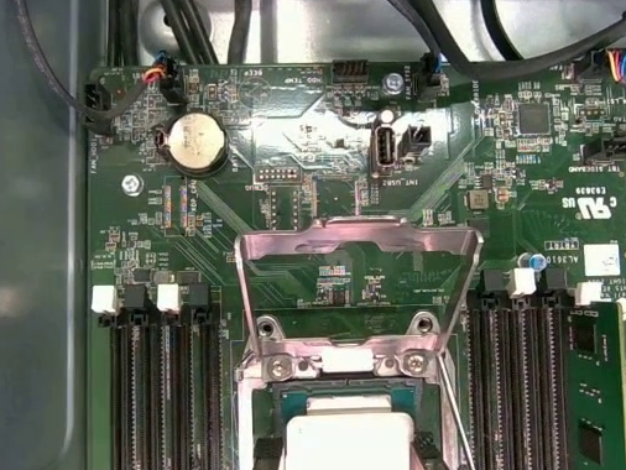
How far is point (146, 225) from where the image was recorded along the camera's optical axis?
175 mm

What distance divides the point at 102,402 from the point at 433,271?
0.124m

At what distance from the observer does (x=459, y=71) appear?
16.5 centimetres

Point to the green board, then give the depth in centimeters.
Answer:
(296,113), 18.0 centimeters

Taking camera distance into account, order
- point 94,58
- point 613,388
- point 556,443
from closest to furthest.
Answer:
point 613,388 < point 556,443 < point 94,58

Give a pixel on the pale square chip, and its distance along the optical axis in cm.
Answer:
[344,440], 15.6 cm

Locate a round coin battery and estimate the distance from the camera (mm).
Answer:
(194, 142), 173 mm

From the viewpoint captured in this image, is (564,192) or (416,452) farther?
(564,192)

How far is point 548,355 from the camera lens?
0.546 ft

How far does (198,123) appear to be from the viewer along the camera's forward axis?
0.173 meters

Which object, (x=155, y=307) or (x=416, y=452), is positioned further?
(x=155, y=307)

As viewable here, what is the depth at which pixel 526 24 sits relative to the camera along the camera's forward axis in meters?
0.198

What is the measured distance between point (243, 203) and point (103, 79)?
6.8 cm

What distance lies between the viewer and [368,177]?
17.8 centimetres

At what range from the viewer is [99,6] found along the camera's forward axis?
19.5 centimetres

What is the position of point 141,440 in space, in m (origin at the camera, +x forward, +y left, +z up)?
(0.165, 0.059, -0.070)

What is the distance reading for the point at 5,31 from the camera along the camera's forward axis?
0.441 feet

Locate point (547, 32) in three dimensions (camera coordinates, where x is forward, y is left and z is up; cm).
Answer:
(19.8, -9.4, 8.1)

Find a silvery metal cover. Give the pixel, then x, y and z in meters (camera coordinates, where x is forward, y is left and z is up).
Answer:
[355, 234], at (0.177, -0.015, 0.000)

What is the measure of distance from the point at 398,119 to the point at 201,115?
7.1 cm

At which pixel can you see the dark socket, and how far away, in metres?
[296,396], 0.162 metres

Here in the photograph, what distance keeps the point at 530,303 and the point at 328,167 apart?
8.4 centimetres
